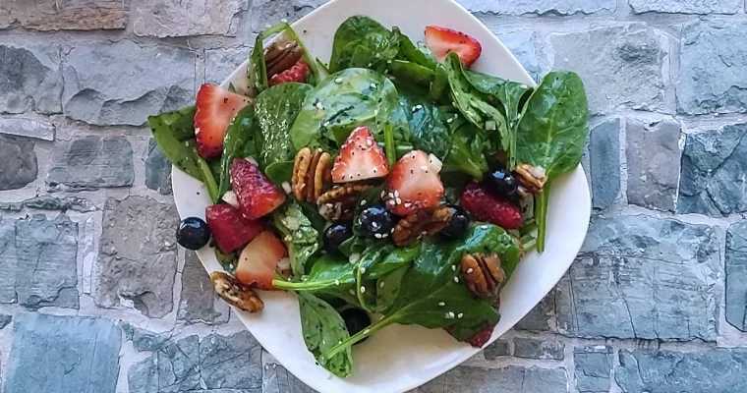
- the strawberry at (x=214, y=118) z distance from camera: 58.3 cm
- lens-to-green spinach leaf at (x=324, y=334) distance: 56.3 cm
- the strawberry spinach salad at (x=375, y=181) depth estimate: 55.3 cm
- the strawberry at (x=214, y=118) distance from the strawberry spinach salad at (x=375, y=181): 8.8 cm
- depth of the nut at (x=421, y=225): 54.4 cm
